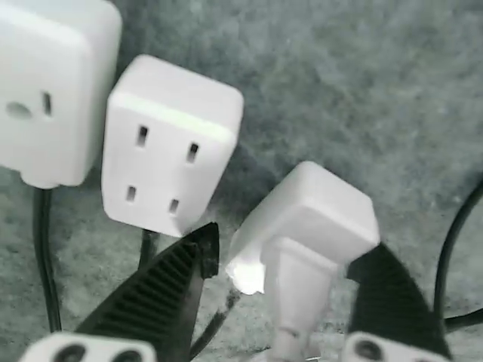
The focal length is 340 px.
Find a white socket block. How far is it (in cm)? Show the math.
Location: (175, 118)
Edge pixels: (106, 128), (222, 172)
Size in the image = √((222 - 106)² + (172 - 128)²) = 124 px
True size ≈ 3.0 cm
Distance = focal length × true size / size in the image = 340 × 3.0 / 124 = 8.2 cm
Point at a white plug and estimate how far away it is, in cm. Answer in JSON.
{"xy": [314, 224], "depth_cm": 9.2}
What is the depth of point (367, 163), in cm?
10.8
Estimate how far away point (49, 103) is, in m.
0.080
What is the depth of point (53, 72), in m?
0.074
